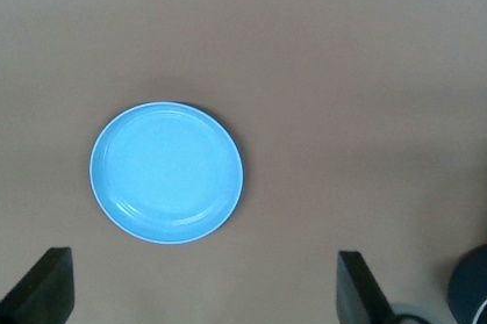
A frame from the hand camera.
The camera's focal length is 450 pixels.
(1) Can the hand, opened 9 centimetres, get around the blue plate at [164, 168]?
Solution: No
